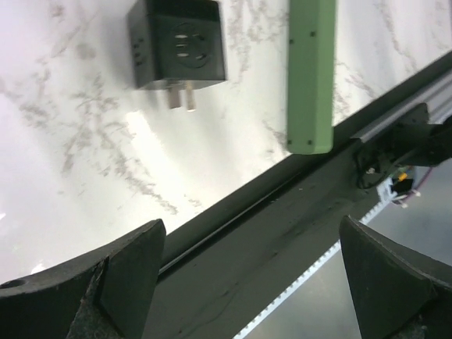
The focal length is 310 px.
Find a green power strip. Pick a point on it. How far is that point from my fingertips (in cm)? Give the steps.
Where the fingertips would meet: at (250, 227), depth: about 14.9 cm
Green power strip: at (313, 17), depth: about 31.1 cm
Forward = object depth - fingertip depth = 31.1 - 14.9 = 16.2 cm
Right of the fingertips: about 6.2 cm
Down from the fingertips: about -19.4 cm
Total distance = sqrt(forward^2 + right^2 + down^2) = sqrt(16.2^2 + 6.2^2 + (-19.4)^2) = 26.0 cm
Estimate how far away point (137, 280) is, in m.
0.115
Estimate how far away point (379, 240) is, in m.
0.112
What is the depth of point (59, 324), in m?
0.070
